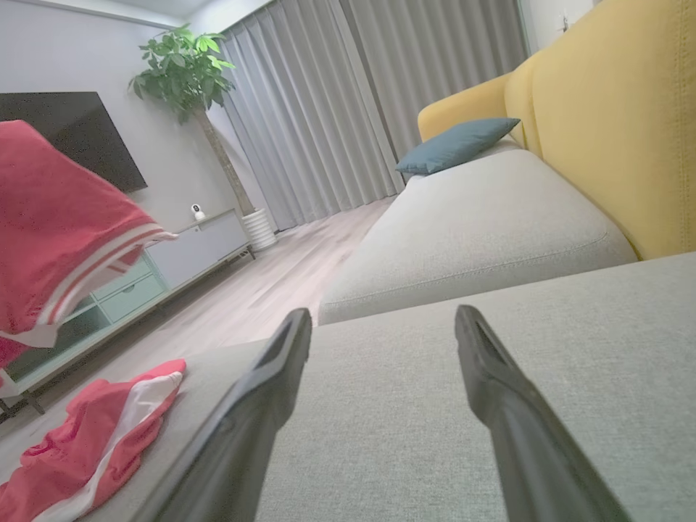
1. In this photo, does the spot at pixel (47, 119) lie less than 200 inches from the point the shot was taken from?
Yep.
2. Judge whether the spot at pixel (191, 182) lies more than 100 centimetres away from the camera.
Yep.
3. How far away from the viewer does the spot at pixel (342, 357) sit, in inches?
Approximately 14.9 inches.
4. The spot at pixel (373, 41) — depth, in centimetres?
The camera is 342.5 centimetres from the spot at pixel (373, 41).
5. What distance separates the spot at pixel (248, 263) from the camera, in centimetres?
329.7 centimetres or so.
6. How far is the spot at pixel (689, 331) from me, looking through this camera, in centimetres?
About 22.0 centimetres from the camera.
